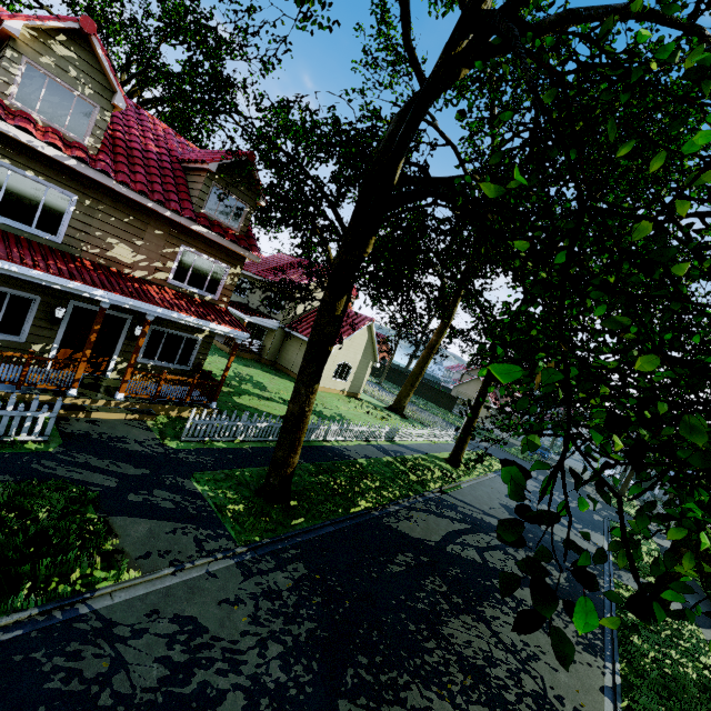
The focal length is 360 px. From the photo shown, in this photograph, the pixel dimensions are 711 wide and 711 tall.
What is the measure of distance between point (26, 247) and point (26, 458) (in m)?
5.27

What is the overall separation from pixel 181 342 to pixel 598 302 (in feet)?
43.1

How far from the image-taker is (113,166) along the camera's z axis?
1019 centimetres

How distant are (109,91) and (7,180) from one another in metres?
3.51

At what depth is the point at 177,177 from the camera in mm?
12531

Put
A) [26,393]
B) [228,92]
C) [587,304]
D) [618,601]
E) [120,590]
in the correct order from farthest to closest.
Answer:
[228,92], [26,393], [587,304], [120,590], [618,601]

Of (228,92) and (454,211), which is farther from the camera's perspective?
(228,92)

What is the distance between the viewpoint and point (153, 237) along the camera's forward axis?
1157 centimetres

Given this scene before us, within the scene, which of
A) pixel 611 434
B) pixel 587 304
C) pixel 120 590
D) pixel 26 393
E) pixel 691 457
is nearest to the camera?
pixel 691 457

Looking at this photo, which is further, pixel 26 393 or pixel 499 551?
pixel 499 551

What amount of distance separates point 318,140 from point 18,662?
13.8 m

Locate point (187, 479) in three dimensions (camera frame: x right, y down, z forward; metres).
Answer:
(-4.30, 3.16, 9.08)

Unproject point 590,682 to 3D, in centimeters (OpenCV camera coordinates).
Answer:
(536, 746, 811)

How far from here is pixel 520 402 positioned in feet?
11.1

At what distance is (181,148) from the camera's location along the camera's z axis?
14070mm

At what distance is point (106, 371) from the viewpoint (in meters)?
12.0

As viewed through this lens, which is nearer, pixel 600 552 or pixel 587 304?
pixel 600 552

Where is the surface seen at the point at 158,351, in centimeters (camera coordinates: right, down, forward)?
(-721, -14, 1299)

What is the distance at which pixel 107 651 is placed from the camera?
4.76m

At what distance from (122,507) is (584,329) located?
34.2ft

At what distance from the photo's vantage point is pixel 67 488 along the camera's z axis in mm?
7121

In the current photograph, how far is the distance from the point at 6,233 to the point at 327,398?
61.3ft

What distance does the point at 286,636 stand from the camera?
607cm
